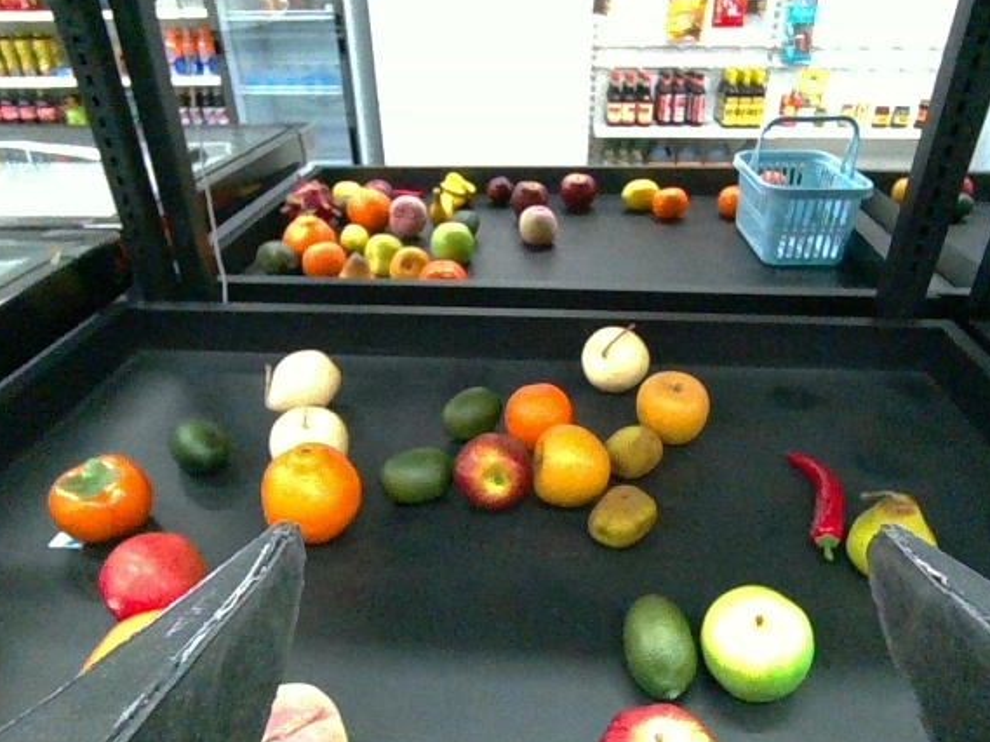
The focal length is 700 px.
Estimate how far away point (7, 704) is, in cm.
53.4
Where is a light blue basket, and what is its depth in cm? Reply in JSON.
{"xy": [796, 223], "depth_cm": 132.9}
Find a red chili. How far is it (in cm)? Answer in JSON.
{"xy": [827, 528], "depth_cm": 66.1}
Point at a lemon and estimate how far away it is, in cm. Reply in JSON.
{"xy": [896, 507], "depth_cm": 61.3}
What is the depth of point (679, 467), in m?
0.78
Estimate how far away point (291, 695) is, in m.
0.46
